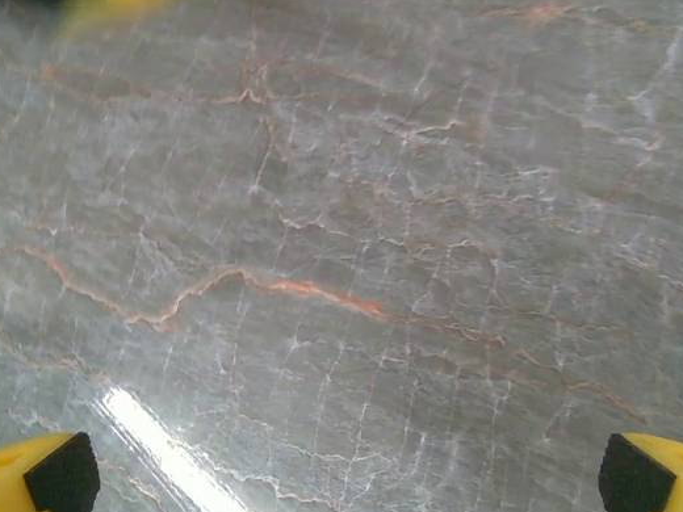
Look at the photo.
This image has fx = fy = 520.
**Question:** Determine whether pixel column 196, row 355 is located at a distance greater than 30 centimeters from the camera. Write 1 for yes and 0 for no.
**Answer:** 0

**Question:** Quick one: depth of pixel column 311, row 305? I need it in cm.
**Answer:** Pixel column 311, row 305 appears at a camera distance of 23.2 centimeters.

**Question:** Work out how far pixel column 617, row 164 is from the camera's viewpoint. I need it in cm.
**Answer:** The camera sees pixel column 617, row 164 at a depth of 22.5 centimeters.

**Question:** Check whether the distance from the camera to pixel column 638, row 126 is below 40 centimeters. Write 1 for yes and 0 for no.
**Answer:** 1

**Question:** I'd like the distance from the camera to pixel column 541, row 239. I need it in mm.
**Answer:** The depth of pixel column 541, row 239 is 222 millimeters.

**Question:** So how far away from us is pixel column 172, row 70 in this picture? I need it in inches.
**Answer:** The distance between the lens and pixel column 172, row 70 is 11.0 inches.

